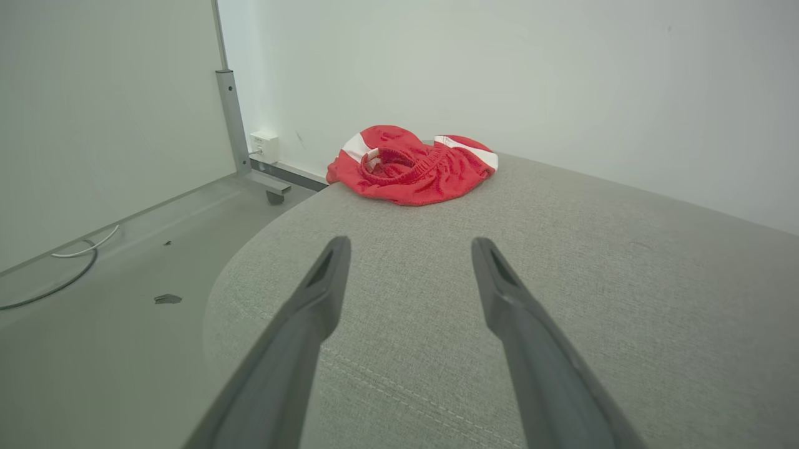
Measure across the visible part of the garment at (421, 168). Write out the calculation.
Real size ~ 20.8 cm
Edges: (338, 156), (485, 178)
Apparent size = sqrt((485 - 338)**2 + (178 - 156)**2) = 149 px
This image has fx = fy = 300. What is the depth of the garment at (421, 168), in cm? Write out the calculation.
Depth = focal length * real size / apparent size = 300 * 20.8 / 149 = 41.9 cm
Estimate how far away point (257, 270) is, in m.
0.29
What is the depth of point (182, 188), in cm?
80.1
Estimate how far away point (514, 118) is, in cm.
69.0
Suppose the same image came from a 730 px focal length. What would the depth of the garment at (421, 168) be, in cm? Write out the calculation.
Depth = focal length * real size / apparent size = 730 * 20.8 / 149 = 101.9 cm
